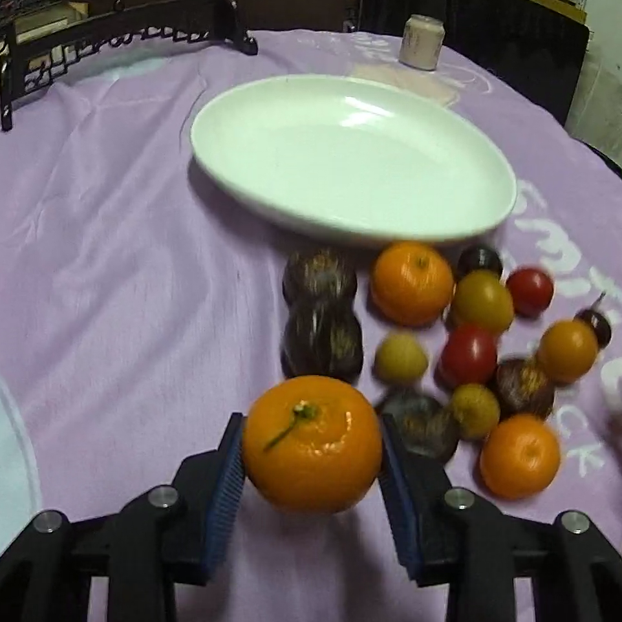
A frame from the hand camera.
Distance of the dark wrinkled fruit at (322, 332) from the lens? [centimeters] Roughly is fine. Approximately 17 centimeters.
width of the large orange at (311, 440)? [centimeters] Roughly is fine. Approximately 4 centimeters.
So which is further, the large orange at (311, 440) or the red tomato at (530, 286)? The red tomato.
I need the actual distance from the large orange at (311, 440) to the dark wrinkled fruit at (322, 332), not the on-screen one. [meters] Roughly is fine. Approximately 0.08 meters.
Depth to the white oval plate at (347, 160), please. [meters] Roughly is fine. Approximately 0.30 meters.
